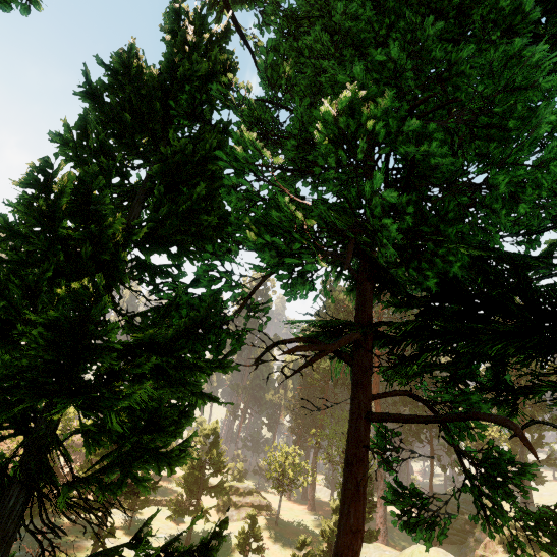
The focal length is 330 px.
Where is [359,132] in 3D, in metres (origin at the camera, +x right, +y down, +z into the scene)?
(1.20, -2.17, 4.81)

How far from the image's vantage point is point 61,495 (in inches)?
246

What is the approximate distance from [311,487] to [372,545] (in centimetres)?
1736

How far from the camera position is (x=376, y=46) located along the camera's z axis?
1067 centimetres

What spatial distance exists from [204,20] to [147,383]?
1255cm

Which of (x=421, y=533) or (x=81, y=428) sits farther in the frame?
(x=421, y=533)

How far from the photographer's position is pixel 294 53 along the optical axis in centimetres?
901

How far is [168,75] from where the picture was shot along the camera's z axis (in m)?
8.66

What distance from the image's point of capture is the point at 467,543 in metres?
45.2

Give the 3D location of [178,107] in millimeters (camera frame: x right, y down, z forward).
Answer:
(-2616, -4476, 8238)

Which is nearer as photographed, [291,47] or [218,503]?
[291,47]

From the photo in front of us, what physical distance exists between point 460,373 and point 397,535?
203 feet

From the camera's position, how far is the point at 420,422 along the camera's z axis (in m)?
6.61

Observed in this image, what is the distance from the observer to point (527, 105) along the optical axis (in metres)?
4.41

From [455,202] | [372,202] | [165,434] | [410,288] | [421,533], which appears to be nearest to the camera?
[372,202]

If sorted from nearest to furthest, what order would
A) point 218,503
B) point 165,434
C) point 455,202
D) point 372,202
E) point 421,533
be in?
point 372,202 → point 455,202 → point 165,434 → point 421,533 → point 218,503

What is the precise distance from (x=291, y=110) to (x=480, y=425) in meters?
9.65

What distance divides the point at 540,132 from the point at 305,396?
6926 cm

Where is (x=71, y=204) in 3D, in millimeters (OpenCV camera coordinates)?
(-3764, -1362, 5722)

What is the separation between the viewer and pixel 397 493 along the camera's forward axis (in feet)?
28.9

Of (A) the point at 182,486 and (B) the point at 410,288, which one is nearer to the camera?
(B) the point at 410,288

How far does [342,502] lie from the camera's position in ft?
25.3

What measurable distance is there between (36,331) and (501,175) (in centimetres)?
637
